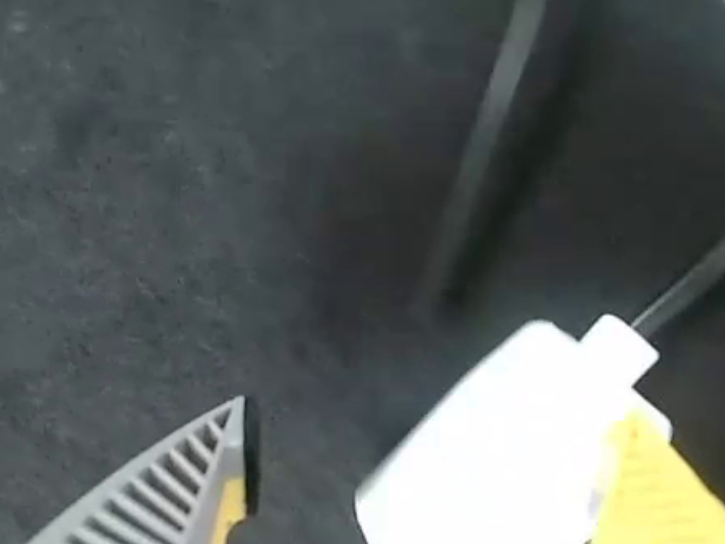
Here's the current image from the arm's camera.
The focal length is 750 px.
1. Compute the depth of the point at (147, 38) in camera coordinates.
14.0 cm.
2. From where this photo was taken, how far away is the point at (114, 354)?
14.6 cm.
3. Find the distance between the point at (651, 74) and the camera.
13.9 cm.
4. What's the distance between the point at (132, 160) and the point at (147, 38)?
2.3 cm.
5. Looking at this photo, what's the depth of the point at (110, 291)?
14.5 cm.
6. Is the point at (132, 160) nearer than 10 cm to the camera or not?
No.
